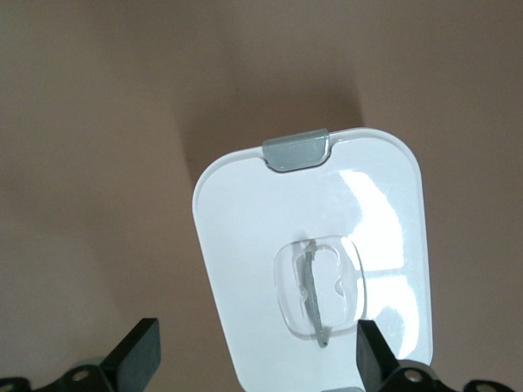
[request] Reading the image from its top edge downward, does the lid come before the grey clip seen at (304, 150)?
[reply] No
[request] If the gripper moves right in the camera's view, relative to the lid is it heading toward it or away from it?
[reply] Toward it
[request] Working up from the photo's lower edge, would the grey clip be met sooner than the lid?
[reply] No
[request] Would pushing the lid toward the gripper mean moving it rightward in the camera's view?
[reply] No
